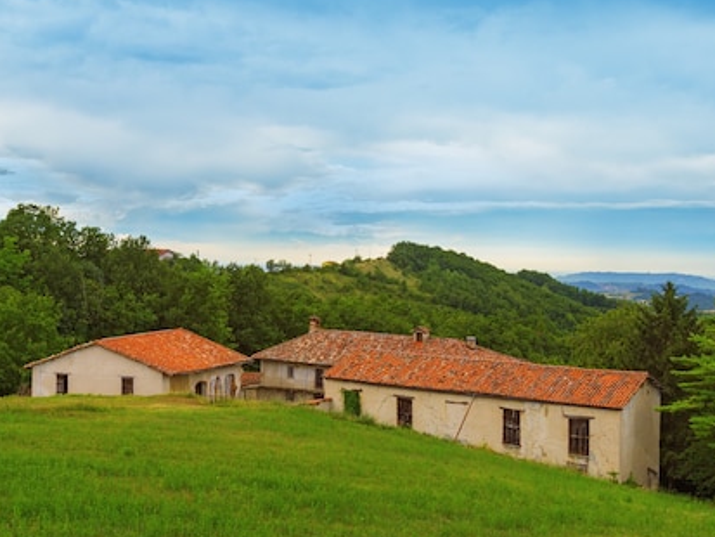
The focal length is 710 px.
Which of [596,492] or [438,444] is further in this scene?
[438,444]

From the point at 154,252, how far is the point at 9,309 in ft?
86.2

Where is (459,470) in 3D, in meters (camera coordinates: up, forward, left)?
(-5.84, 21.17, -2.91)

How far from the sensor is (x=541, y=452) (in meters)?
31.8

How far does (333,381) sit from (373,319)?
38.1 metres

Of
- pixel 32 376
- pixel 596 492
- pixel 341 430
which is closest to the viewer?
pixel 596 492

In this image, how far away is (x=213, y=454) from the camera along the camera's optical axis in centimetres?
1835

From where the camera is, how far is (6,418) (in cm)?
2259

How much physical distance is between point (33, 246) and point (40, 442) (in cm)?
4920

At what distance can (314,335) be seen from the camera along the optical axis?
51.2 metres

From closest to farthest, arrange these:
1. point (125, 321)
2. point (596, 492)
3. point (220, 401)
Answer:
1. point (596, 492)
2. point (220, 401)
3. point (125, 321)

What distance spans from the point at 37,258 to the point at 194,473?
51.7 metres

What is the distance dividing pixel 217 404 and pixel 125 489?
1805 cm

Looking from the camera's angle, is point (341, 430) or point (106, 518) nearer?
point (106, 518)

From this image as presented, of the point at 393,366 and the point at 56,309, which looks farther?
the point at 56,309

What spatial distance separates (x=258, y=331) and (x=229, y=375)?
75.7ft

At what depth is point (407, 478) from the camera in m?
18.1

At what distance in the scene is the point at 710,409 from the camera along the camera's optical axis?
29356mm

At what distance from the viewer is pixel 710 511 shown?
75.1 feet

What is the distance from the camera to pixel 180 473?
15.3 m

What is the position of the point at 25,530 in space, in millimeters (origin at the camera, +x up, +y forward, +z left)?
(-4131, 10812, 5218)

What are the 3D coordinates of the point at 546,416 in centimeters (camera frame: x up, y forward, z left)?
(-638, 3182, -804)

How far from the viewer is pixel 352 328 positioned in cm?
7325
